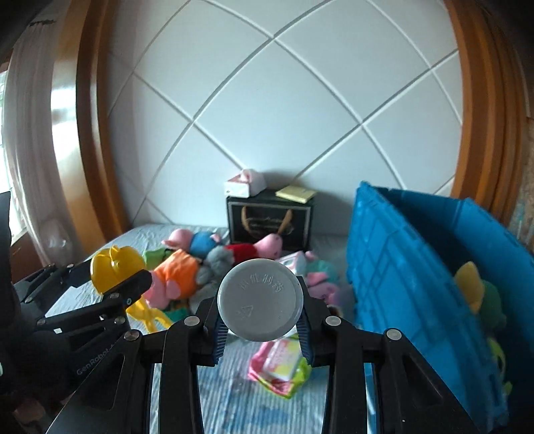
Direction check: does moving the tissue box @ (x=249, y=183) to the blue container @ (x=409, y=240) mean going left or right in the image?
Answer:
right
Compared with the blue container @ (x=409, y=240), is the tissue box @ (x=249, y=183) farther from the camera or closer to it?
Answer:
farther
